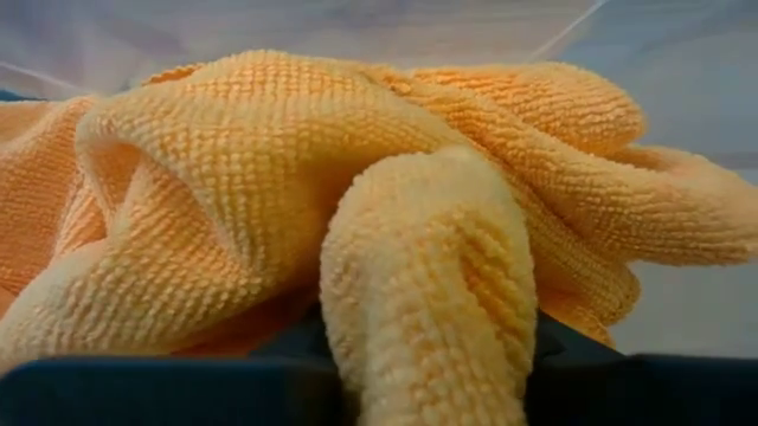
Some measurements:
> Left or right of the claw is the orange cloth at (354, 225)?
Left
